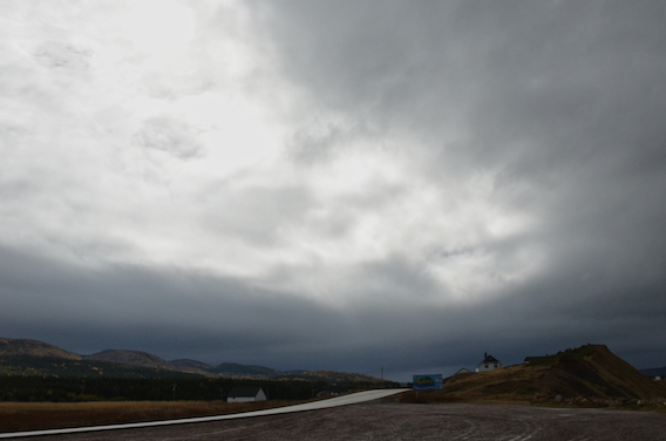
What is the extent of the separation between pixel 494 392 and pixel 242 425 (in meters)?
37.6

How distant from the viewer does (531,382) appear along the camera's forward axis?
2441 inches

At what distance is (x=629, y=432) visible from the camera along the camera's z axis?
924 inches

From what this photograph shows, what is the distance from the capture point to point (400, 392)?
67675mm

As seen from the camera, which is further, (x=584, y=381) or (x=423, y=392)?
(x=584, y=381)

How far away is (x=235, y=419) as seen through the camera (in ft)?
122

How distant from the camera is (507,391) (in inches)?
2420

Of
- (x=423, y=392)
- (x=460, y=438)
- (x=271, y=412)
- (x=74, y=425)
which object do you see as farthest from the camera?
(x=423, y=392)

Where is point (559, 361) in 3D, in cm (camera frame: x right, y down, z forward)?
(2958, 1873, 7315)

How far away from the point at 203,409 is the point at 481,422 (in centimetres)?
2907

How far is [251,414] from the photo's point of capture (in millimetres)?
41964

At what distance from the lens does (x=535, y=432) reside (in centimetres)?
2502

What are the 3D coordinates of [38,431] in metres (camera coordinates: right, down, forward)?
(-15.58, 11.20, 28.65)

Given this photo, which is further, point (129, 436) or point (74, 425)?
point (74, 425)

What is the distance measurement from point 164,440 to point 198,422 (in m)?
10.2

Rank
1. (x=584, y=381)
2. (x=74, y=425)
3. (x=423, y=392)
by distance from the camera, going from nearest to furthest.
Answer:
(x=74, y=425), (x=423, y=392), (x=584, y=381)

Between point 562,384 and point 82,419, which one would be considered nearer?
point 82,419

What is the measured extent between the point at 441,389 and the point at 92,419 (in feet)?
145

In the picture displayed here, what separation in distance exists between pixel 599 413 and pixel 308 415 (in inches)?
740

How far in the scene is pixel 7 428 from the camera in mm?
29600

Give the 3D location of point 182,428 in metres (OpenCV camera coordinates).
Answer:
(-8.59, 11.93, 31.10)

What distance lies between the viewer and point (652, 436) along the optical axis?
21581 millimetres

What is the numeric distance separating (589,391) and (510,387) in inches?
542
